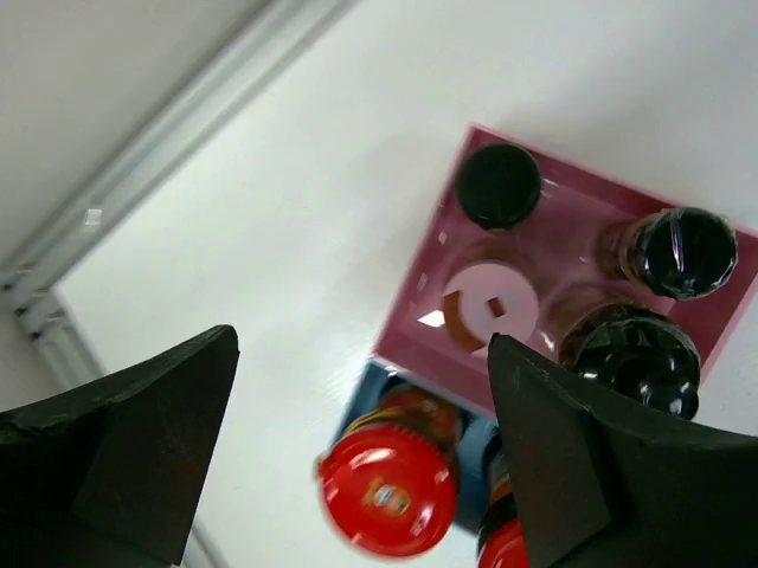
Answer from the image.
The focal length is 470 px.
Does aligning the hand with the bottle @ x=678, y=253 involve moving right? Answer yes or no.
yes
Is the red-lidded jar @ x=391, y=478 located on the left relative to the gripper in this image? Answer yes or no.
no
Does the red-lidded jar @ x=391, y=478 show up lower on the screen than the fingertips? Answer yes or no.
yes
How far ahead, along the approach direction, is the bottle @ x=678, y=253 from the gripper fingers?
roughly 2.4 in
